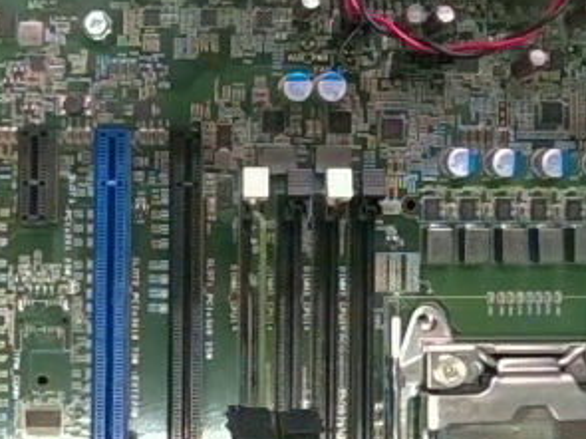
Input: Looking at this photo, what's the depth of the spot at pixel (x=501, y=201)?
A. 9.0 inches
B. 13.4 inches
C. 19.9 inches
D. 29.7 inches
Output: A
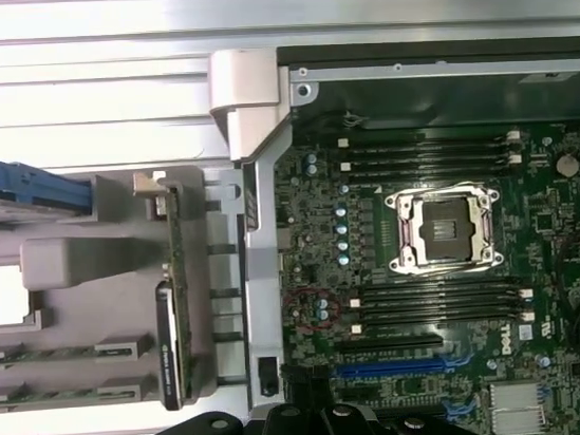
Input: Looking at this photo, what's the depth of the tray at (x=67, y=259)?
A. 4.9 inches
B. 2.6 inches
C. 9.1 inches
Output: C
